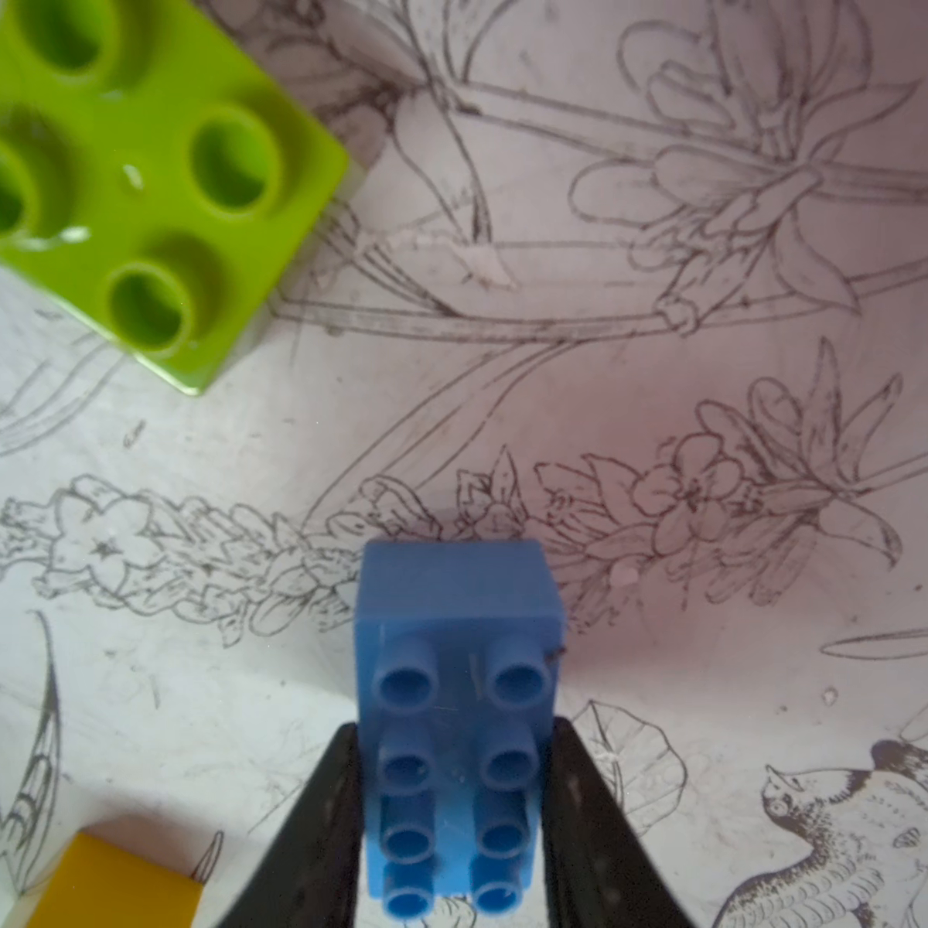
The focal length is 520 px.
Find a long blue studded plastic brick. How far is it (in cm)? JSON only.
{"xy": [457, 604], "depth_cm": 7.9}
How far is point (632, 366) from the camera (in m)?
0.084
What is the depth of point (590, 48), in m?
0.067
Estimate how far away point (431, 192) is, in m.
0.072
